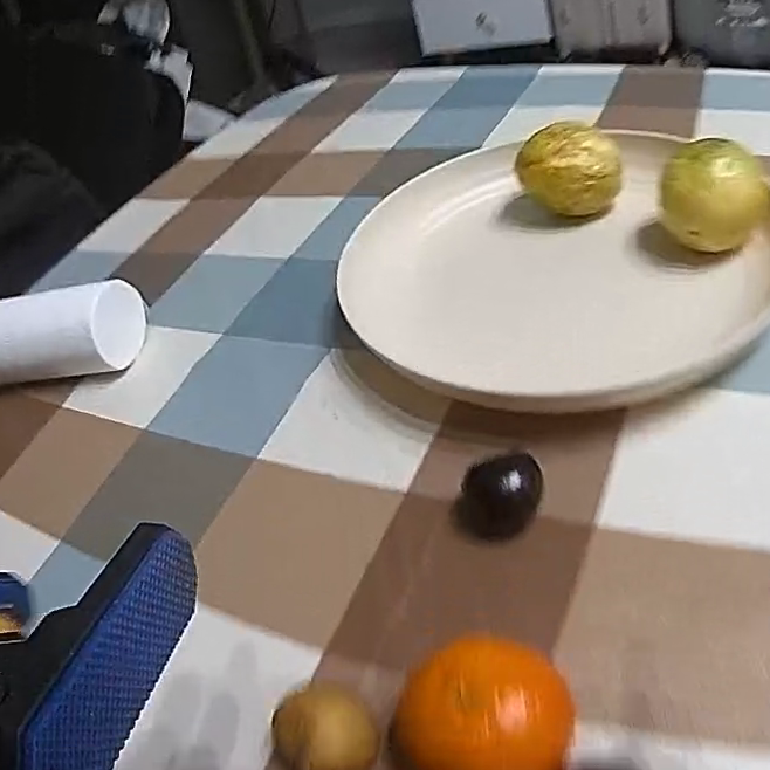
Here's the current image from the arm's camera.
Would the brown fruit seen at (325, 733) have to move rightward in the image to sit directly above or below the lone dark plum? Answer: Yes.
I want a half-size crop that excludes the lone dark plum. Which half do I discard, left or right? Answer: Right.
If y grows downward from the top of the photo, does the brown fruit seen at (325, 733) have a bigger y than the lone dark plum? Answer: Yes.
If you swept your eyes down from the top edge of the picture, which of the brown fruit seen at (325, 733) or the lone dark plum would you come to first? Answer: The lone dark plum.
